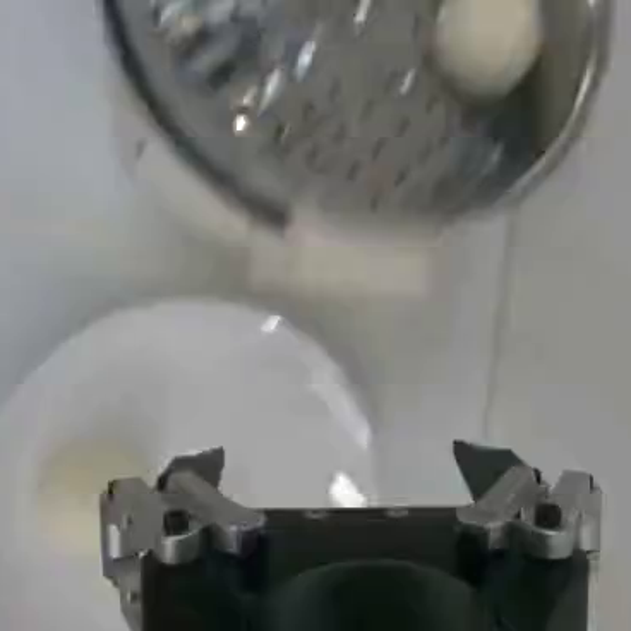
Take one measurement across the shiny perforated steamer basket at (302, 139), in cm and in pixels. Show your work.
Actual span ≈ 33.0 cm
Opposite edges: (120, 139), (575, 139)
Span in the image = 575 - 120 = 455 px
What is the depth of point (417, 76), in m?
0.37
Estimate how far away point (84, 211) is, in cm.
42.7
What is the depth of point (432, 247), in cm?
54.0
